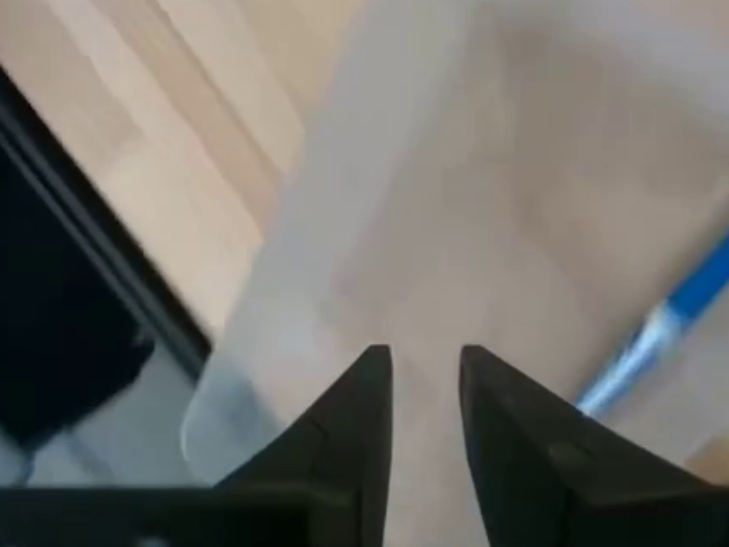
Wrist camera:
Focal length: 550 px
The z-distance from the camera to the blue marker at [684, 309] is 18.8 cm.
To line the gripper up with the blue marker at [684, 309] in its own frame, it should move 9.3 cm right and 2.2 cm down.
